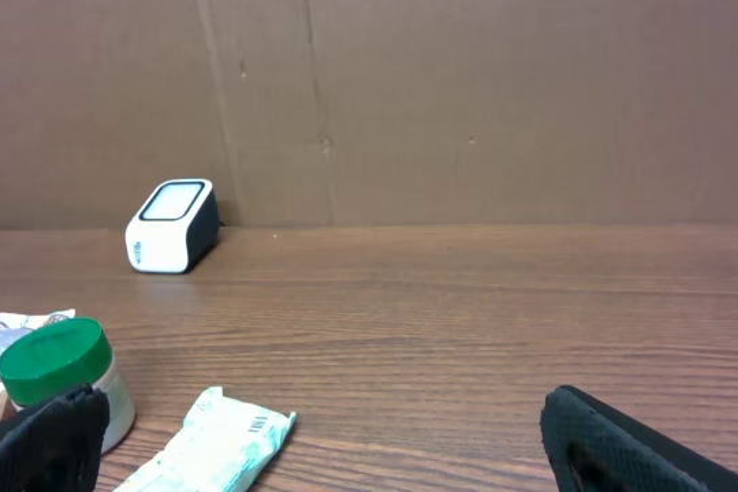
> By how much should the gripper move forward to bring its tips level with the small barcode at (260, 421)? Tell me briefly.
Looks like 15.5 cm.
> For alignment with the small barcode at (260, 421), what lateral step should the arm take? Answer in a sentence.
That's 5.2 cm to the left.
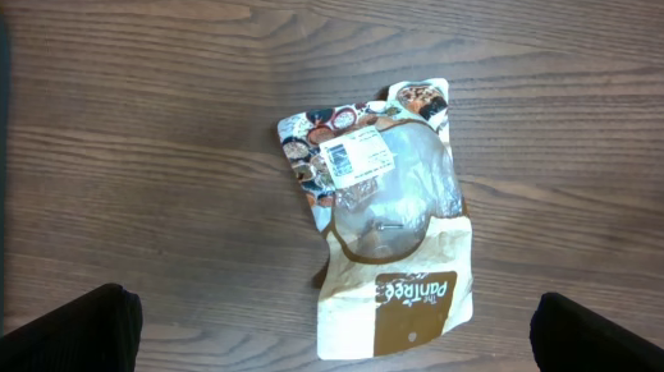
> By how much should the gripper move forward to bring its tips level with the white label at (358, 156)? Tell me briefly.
Looks like 21.6 cm.
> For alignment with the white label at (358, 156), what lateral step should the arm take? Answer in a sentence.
That's 1.9 cm to the right.
